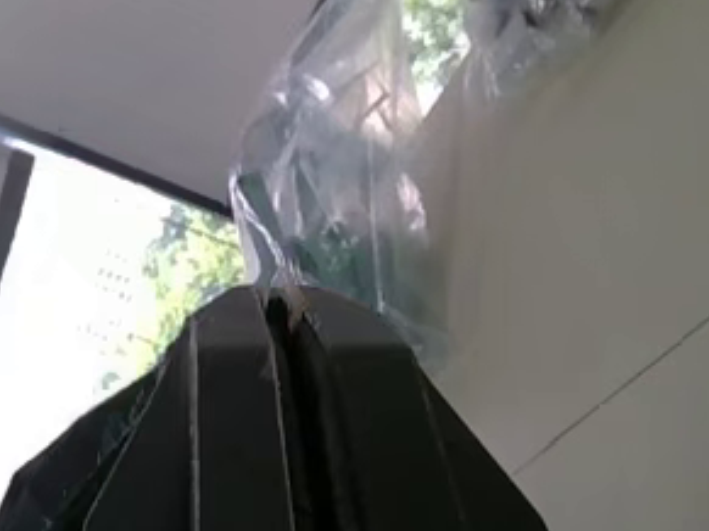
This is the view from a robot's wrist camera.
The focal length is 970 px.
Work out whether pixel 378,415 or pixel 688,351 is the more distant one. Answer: pixel 688,351
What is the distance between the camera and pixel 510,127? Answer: 531 mm
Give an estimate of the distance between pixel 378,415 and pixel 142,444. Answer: 17 mm
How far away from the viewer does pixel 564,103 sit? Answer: 484 mm
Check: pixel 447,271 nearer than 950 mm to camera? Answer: yes
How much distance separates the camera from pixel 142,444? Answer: 68 mm
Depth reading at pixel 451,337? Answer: 519 mm
